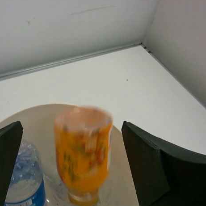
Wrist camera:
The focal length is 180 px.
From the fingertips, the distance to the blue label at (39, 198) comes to 6 inches.
